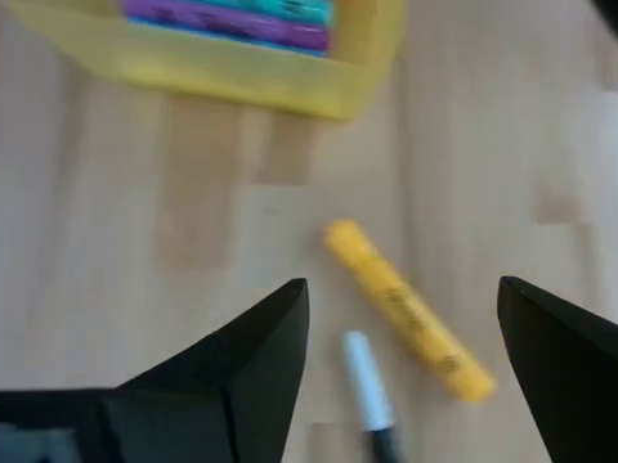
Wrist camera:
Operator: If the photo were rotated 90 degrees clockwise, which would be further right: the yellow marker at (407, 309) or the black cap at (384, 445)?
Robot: The yellow marker.
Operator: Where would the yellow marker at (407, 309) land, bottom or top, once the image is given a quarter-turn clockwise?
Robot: Bottom.
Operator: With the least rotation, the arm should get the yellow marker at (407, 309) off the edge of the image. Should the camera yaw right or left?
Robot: Left.
